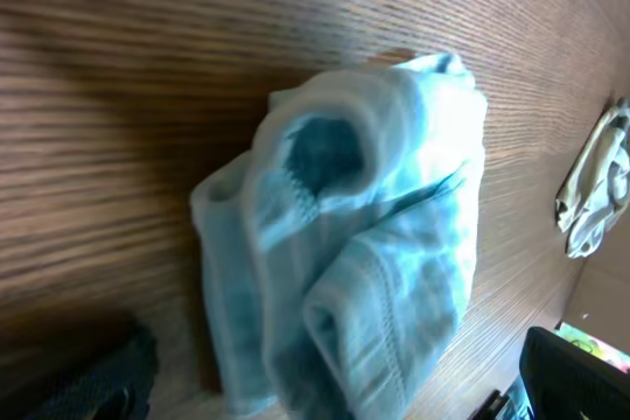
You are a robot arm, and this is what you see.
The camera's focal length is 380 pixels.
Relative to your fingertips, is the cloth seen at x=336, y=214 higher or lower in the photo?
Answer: higher
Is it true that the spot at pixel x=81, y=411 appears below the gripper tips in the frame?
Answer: yes
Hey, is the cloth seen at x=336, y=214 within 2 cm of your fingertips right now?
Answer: no
